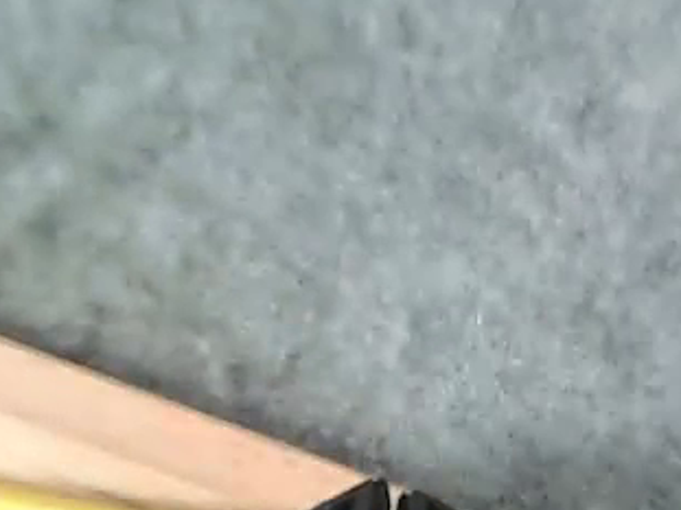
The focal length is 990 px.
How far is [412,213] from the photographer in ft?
0.537

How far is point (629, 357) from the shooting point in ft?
0.524

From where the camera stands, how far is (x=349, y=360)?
0.524ft

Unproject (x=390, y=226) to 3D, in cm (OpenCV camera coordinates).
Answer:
(0.8, -0.5, 16.3)

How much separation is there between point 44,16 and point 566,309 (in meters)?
0.096

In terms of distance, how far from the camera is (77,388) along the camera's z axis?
0.495ft

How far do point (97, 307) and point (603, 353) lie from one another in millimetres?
82

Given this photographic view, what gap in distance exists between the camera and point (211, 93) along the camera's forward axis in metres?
0.167

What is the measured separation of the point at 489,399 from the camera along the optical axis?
6.24 inches

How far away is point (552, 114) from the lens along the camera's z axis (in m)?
0.166

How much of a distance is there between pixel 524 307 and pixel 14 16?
0.094m

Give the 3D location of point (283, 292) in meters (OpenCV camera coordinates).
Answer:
(-0.009, 0.006, 0.162)

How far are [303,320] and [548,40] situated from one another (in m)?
0.062

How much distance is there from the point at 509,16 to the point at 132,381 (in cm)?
8.6

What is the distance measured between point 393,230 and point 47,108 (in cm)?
5.8

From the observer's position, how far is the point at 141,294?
0.529 ft

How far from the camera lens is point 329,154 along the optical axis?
0.543 ft

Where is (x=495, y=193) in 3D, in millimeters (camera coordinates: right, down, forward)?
(26, -10, 164)
